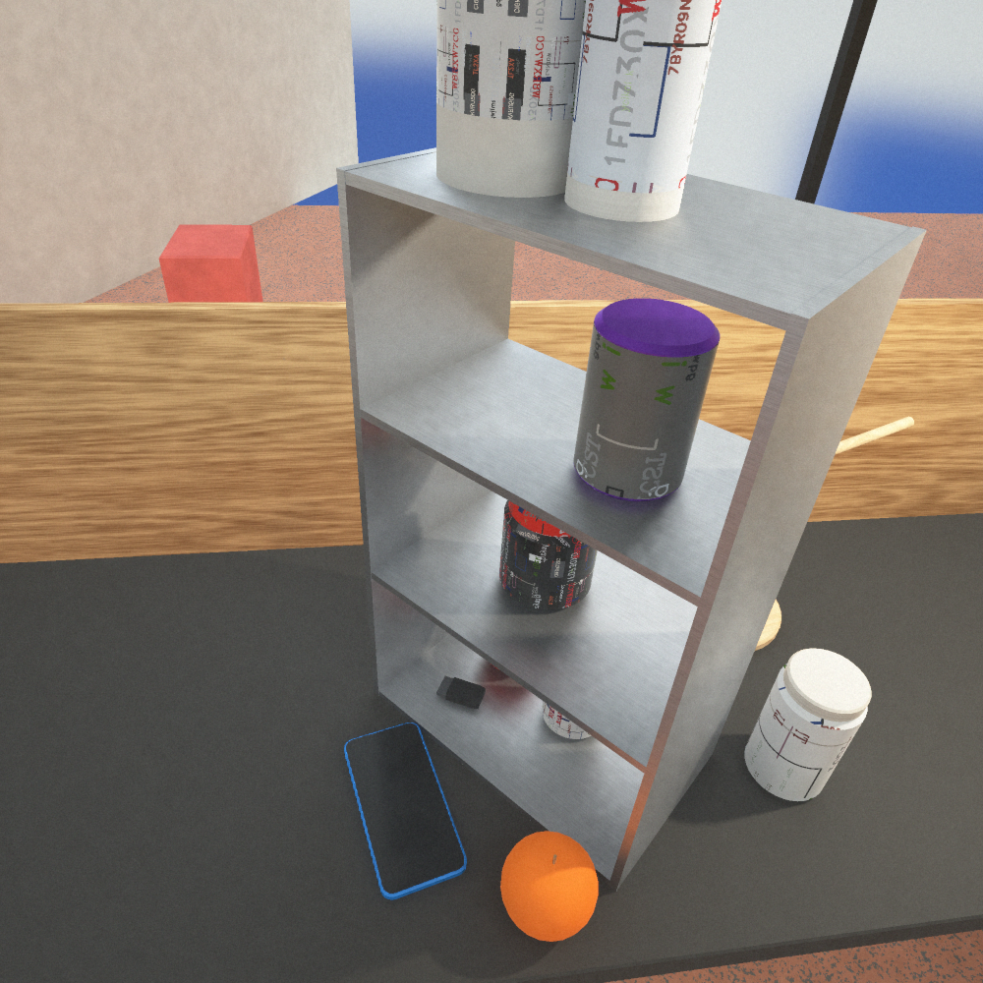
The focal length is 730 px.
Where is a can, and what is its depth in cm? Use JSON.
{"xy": [643, 396], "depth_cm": 42.1}
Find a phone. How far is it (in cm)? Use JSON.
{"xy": [403, 811], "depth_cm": 64.6}
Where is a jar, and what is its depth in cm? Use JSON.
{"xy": [807, 723], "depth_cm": 61.6}
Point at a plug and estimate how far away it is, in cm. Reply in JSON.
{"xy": [461, 692], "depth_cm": 74.0}
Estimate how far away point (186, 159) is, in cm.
368.2
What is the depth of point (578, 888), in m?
0.55
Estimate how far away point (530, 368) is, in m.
0.61
